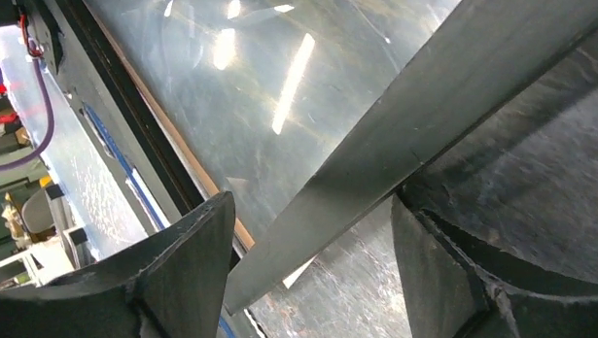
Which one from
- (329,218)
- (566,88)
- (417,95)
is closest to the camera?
(566,88)

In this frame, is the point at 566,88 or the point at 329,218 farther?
the point at 329,218

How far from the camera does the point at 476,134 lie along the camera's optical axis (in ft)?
0.387

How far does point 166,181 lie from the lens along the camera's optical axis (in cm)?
32.0

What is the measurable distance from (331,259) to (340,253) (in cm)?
1.1

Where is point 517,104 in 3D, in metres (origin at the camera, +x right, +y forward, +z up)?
(0.057, 0.106, 0.017)

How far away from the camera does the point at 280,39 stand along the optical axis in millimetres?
163

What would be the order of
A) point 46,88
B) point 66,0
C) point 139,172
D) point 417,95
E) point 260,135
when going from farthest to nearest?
point 46,88, point 139,172, point 66,0, point 260,135, point 417,95

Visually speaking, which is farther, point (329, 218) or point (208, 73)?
point (208, 73)

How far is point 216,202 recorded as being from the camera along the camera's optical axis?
130 mm

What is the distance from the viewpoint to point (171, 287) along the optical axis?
8.4 centimetres

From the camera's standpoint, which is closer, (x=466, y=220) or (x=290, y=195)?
(x=466, y=220)

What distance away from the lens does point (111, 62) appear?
1.065 ft

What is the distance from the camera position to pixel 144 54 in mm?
277

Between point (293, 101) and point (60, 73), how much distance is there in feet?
1.302

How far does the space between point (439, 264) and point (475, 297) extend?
0.021 metres

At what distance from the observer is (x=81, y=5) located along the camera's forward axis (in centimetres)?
33.5

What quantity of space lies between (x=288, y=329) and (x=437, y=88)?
0.674 feet

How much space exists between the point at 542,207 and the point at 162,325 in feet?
0.323

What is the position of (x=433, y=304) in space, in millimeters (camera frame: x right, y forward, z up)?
(31, 95, -31)

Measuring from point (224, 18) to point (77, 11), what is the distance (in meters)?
0.214

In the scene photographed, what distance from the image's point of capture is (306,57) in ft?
0.510

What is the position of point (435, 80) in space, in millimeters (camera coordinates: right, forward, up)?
(39, 116, 25)
